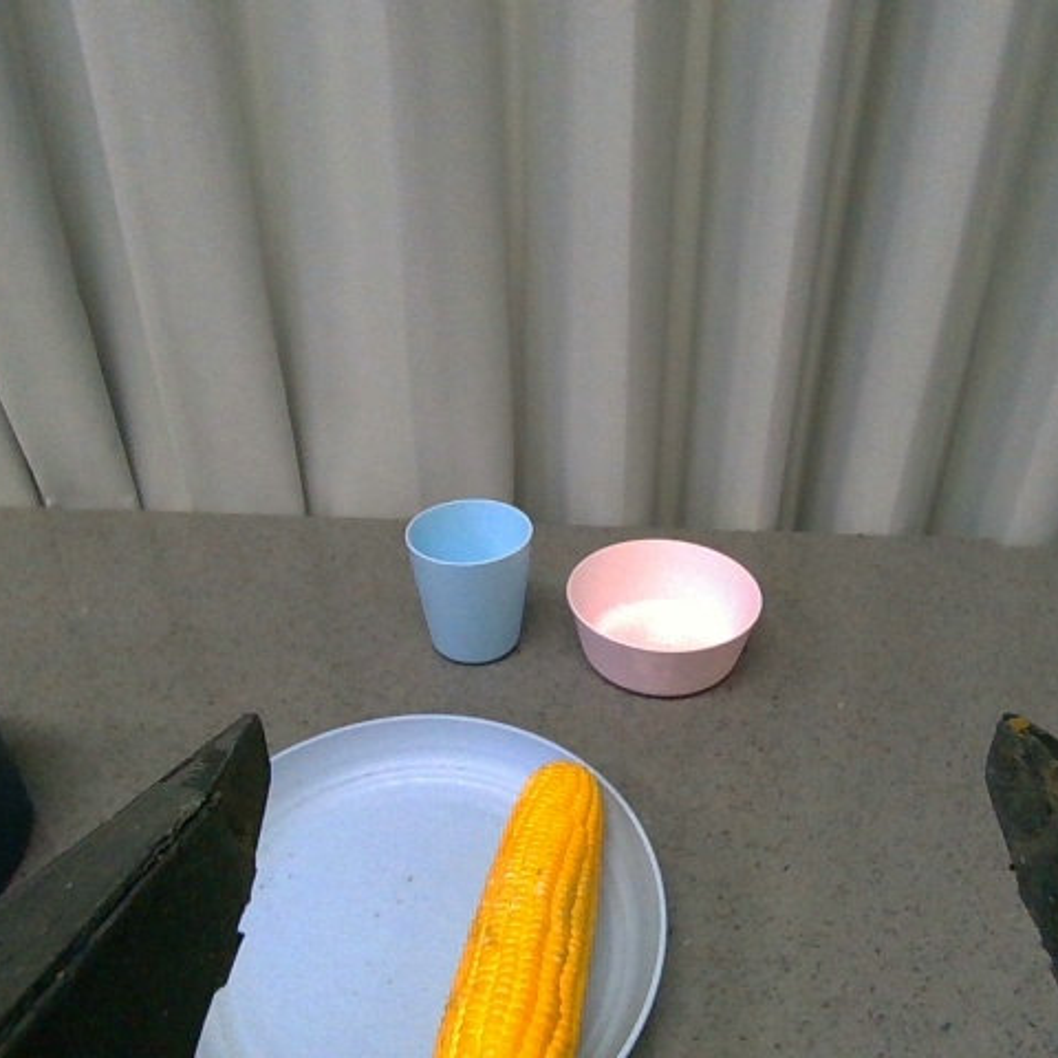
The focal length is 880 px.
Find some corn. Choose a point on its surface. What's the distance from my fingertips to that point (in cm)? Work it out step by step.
Where the fingertips would meet: pixel (607, 736), depth ≈ 10.0 cm
Corn: pixel (521, 981), depth ≈ 31.4 cm
Ahead = object depth - fingertip depth = 31.4 - 10.0 = 21.4 cm
Right of the fingertips ≈ -1.4 cm
Down from the fingertips ≈ 13.7 cm
Total distance = sqrt(ahead^2 + right^2 + down^2) = sqrt(21.4^2 + (-1.4)^2 + 13.7^2) = 25.4 cm
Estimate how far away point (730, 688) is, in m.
0.53
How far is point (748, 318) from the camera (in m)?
0.64
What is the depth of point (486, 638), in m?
0.55
